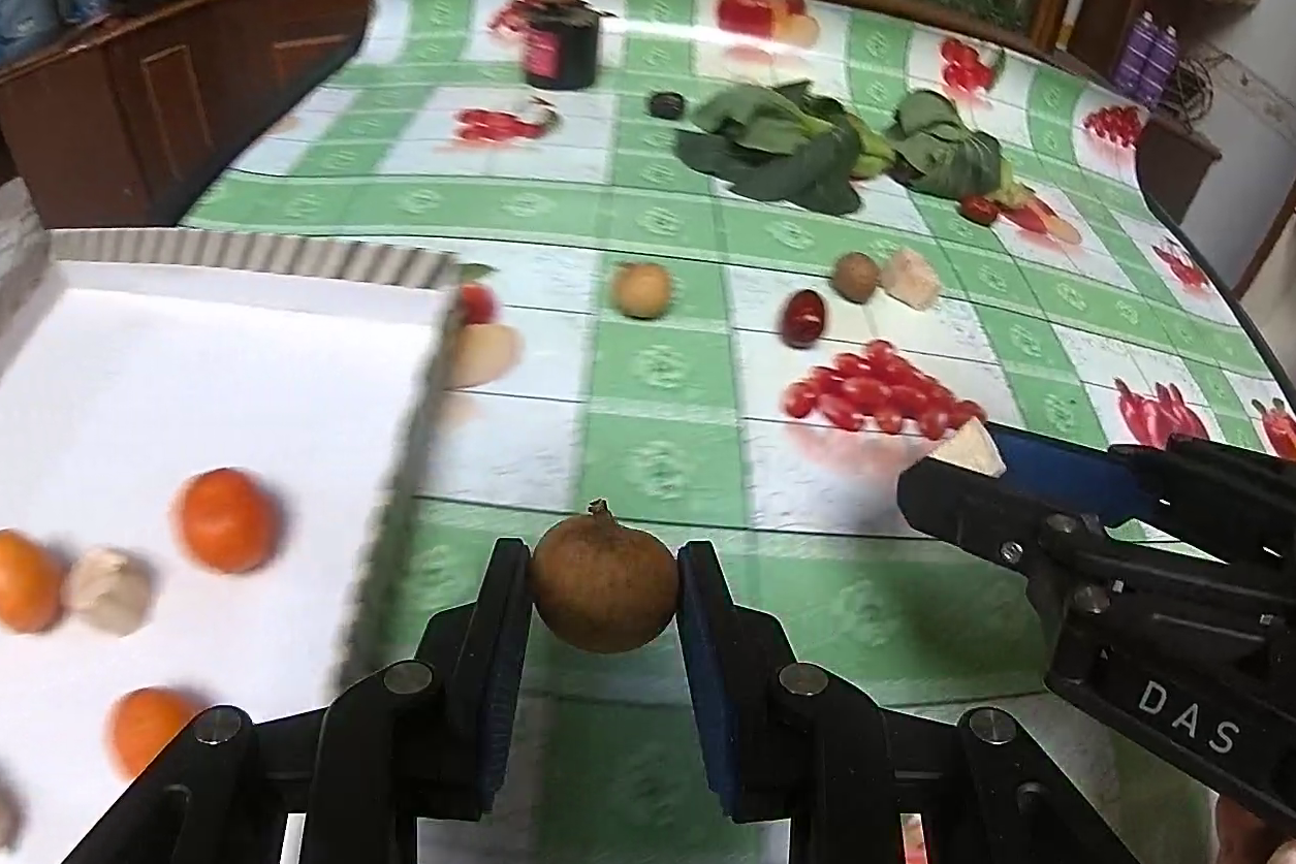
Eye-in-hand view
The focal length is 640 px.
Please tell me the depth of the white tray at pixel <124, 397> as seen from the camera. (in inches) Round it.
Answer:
Looks like 8 in.
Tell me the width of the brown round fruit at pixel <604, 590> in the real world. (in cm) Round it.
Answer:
That'd be about 3 cm.
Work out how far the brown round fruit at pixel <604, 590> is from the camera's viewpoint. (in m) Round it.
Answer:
Estimated at 0.11 m.
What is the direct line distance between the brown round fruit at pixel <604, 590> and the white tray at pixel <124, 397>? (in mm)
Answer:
Close to 220 mm.
